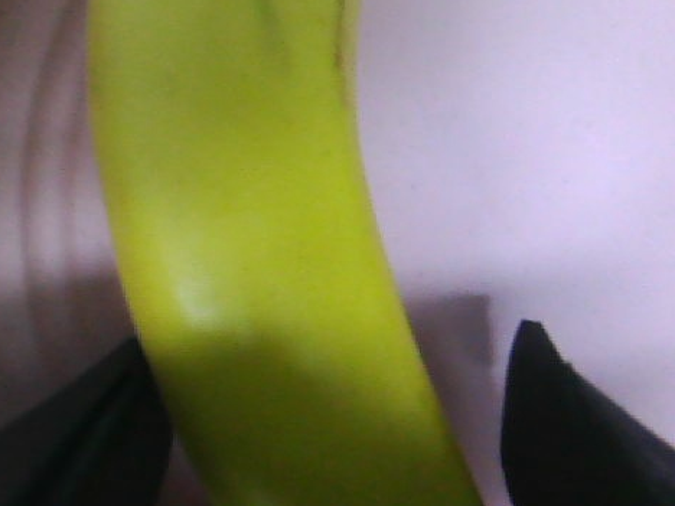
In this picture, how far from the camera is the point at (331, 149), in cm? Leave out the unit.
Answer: 9.6
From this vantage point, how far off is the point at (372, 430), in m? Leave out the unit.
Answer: 0.094
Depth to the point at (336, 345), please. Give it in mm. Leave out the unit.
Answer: 93
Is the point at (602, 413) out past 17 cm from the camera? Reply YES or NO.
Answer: NO.
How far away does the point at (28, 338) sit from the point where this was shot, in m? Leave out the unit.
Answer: 0.116
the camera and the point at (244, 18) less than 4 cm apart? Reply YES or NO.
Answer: NO.
